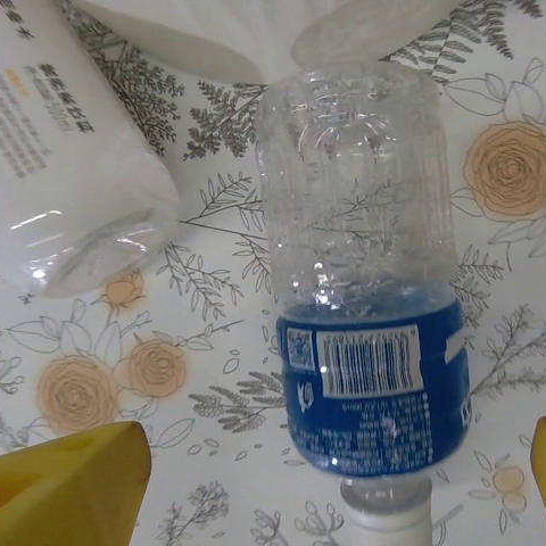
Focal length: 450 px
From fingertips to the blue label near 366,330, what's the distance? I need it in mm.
37

